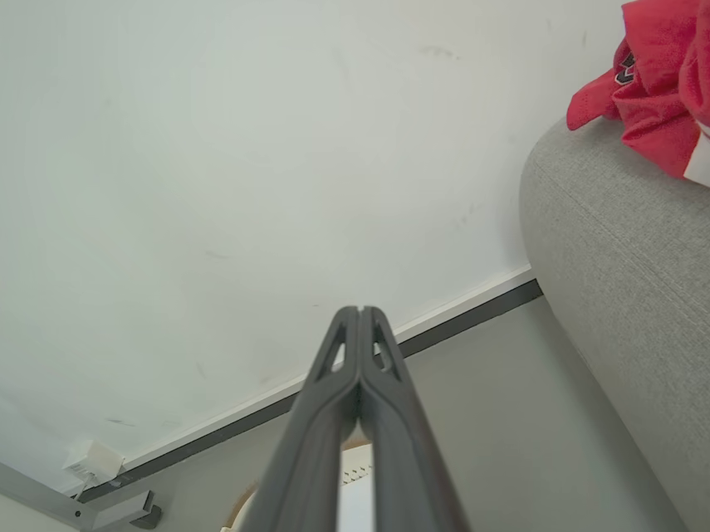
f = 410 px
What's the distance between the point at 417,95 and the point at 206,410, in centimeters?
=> Approximately 72.3 cm
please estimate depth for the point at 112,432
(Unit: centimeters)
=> Approximately 87.1 cm
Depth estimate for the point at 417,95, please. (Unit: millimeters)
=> Approximately 521 mm
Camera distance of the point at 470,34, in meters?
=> Approximately 0.486 m
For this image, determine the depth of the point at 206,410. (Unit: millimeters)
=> Approximately 834 mm
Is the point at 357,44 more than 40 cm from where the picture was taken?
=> Yes
